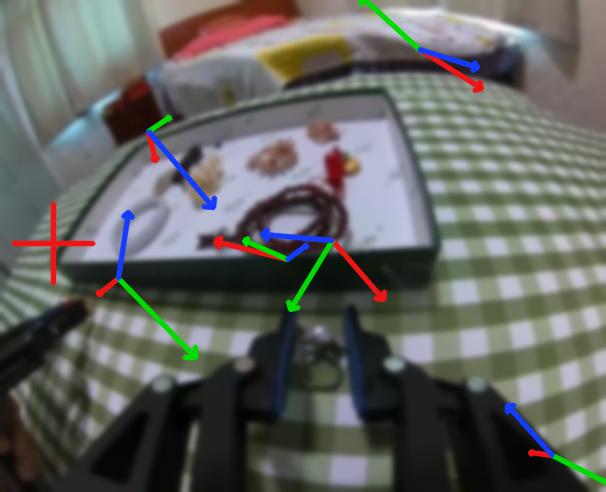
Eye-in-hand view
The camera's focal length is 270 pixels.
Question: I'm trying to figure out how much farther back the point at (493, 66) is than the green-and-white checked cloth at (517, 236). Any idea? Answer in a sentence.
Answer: Behind the green-and-white checked cloth at (517, 236), at a greater camera distance, sits the point at (493, 66), by 64.1 cm.

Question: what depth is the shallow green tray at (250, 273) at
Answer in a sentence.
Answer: The shallow green tray at (250, 273) lies at roughly 13.2 cm from the camera.

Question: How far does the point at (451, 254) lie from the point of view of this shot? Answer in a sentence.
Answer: The distance between the camera and the point at (451, 254) comes out to 13.7 cm.

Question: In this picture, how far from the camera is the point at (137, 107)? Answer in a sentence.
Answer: From where the picture was taken, the point at (137, 107) is about 158.2 cm away.

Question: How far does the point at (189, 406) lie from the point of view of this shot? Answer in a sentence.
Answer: The estimated depth of the point at (189, 406) from the camera is 6.4 cm.

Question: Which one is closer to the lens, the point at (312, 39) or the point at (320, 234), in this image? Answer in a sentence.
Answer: For the point at (312, 39) versus the point at (320, 234), closer to the camera is the point at (320, 234).

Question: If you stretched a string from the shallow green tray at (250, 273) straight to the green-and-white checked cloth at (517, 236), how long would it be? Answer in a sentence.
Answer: A straight line from the shallow green tray at (250, 273) to the green-and-white checked cloth at (517, 236) would be 16.3 cm long.

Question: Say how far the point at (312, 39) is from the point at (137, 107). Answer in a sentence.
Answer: The point at (312, 39) and the point at (137, 107) are 181.7 cm apart.

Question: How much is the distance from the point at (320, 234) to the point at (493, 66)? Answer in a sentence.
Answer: The distance of the point at (320, 234) from the point at (493, 66) is about 130.7 cm.

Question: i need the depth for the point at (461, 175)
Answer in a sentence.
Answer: The camera sees the point at (461, 175) at a depth of 17.7 cm.

